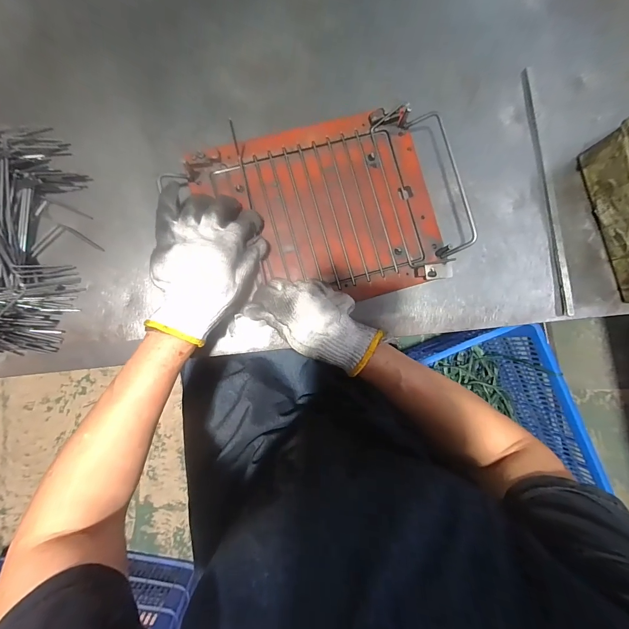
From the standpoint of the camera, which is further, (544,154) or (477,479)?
(544,154)

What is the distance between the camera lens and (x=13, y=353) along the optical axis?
0.395 metres

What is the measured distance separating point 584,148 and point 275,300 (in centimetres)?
49.2

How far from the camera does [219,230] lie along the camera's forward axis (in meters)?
0.336

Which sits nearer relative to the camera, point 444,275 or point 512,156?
point 444,275

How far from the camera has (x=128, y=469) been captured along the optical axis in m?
0.278

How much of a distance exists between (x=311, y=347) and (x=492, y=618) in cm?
23.0

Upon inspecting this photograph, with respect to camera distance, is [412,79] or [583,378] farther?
[583,378]

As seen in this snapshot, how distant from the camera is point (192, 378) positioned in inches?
21.93

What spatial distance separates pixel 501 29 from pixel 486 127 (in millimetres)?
164

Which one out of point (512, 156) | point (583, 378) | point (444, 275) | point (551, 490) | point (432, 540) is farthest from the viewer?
point (583, 378)

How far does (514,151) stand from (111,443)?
596 mm

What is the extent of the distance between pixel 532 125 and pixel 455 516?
1.683ft

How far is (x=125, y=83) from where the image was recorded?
0.413 metres

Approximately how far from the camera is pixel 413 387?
32.9cm

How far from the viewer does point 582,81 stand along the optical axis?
1.522 ft

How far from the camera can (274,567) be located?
0.222 meters

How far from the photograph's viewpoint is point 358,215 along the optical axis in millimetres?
416

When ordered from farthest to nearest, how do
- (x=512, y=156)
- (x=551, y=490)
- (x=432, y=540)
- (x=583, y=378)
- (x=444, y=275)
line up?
(x=583, y=378) > (x=512, y=156) > (x=444, y=275) > (x=551, y=490) > (x=432, y=540)

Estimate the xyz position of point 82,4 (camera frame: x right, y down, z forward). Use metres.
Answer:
(-0.315, -0.421, 0.426)

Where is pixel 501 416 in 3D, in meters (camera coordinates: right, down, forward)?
(0.193, 0.105, 0.323)

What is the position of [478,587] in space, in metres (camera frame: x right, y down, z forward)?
(0.098, 0.164, 0.188)

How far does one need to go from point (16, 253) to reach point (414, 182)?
50.7 centimetres
